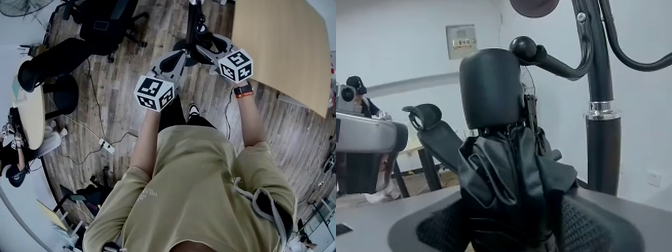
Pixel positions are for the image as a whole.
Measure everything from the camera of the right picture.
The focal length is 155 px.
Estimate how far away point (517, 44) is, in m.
0.11
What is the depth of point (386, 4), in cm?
185.1
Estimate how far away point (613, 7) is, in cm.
83.9
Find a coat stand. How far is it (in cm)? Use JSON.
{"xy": [591, 60], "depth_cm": 17.1}
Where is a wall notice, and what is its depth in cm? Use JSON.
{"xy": [460, 40], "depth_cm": 237.3}
